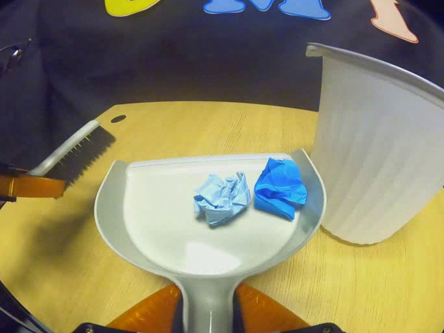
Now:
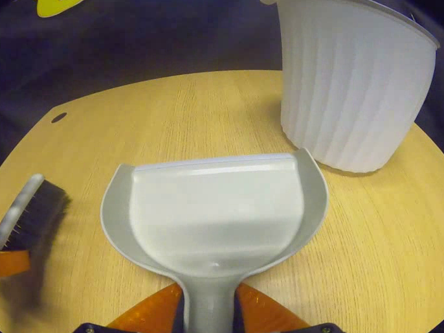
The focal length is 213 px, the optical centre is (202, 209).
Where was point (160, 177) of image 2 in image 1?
hidden
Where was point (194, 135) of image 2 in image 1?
hidden
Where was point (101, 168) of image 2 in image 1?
hidden
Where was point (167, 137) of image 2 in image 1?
hidden
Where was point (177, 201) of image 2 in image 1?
hidden
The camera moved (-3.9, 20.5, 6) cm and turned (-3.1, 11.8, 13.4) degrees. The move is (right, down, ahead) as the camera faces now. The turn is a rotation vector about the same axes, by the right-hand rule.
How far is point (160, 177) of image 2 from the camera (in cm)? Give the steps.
Match in image 1: hidden, so can't triangulate
Depth ≈ 19.5 cm
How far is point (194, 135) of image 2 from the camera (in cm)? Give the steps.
Match in image 1: hidden, so can't triangulate
Depth ≈ 28.6 cm
